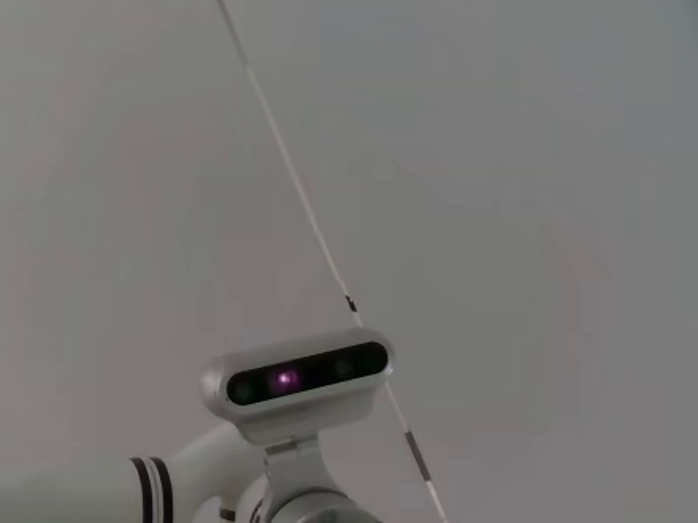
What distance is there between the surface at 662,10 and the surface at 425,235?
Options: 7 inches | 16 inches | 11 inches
11 inches
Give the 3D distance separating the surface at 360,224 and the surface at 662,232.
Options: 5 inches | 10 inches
10 inches
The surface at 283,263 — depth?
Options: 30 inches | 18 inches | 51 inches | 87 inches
30 inches
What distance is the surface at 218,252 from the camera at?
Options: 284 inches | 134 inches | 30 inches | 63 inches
30 inches
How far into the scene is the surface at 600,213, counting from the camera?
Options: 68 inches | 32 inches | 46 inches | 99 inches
32 inches
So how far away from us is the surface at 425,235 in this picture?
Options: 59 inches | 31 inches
31 inches
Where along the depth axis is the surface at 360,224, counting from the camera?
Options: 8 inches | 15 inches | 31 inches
31 inches
